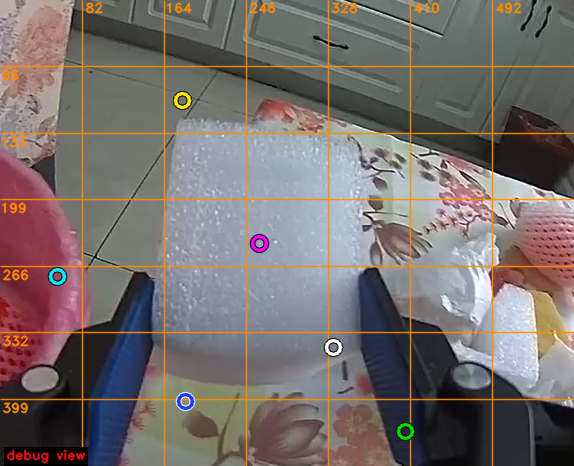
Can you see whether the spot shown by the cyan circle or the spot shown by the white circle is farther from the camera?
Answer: the spot shown by the cyan circle
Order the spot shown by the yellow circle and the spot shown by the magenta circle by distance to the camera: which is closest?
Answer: the spot shown by the magenta circle
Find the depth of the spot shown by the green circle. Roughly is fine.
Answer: 8 centimeters
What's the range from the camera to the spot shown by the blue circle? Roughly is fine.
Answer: 28 centimeters
